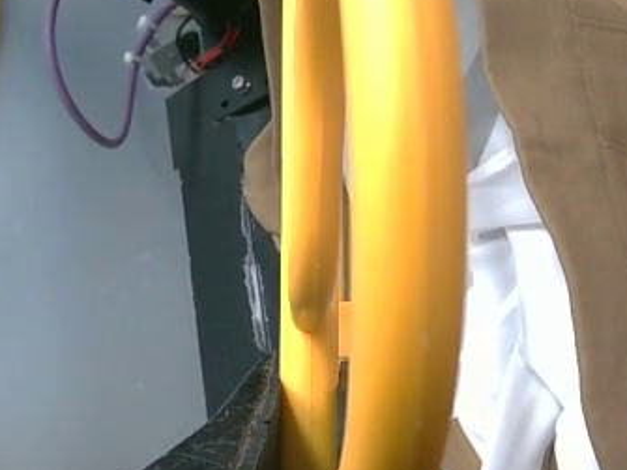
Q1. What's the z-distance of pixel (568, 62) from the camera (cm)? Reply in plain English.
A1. It's roughly 20.4 cm from the lens.

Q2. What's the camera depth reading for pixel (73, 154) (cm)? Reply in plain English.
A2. Somewhere near 64.2 cm.

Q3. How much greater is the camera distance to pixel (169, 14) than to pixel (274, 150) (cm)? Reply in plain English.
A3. Around 12.9 cm deeper.

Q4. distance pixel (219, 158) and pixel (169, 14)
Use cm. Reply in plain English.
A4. roughly 15.6 cm

